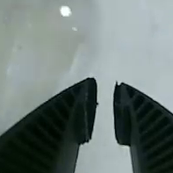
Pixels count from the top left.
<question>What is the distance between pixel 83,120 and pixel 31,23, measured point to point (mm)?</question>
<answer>64 mm.</answer>
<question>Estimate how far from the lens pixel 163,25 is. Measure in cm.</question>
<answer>16.5 cm.</answer>
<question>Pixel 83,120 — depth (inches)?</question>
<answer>5.0 in.</answer>
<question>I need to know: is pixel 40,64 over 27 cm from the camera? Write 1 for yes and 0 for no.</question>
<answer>0</answer>
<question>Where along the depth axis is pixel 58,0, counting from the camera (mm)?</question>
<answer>166 mm.</answer>
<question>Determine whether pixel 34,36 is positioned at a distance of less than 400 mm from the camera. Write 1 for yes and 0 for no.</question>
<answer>1</answer>
